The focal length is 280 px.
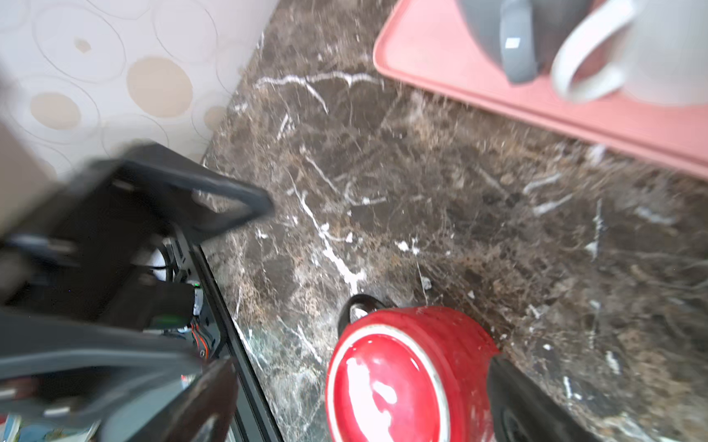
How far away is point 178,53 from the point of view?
20.80 inches

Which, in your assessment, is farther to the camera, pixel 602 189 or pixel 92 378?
pixel 602 189

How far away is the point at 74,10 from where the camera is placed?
1.414 feet

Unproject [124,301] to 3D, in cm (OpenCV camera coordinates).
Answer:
(-12.2, 4.0, 15.1)

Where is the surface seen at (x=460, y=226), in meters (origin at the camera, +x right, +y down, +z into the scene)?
(0.085, 0.004, 0.219)

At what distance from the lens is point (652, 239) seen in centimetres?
15.1

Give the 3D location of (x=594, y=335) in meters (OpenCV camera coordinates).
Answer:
(0.139, 0.062, 0.157)

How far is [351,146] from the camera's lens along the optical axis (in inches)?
12.43

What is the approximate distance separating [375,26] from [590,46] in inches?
10.51

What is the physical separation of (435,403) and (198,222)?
166mm

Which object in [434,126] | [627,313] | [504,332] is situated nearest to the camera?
[627,313]

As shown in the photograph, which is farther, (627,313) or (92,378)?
(627,313)

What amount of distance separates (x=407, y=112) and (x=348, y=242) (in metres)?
0.137

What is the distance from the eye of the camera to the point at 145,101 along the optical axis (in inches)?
20.95

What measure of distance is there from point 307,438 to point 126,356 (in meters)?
0.225

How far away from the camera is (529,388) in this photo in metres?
0.075

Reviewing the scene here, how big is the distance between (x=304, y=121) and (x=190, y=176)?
255 millimetres

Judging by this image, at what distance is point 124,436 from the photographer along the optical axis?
0.490 meters

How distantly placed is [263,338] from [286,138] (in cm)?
25.2

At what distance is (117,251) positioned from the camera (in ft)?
0.501

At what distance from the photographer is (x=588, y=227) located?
0.169 m

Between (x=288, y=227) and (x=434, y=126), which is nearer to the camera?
(x=434, y=126)

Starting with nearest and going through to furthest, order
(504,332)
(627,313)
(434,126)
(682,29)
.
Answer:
(682,29), (627,313), (504,332), (434,126)
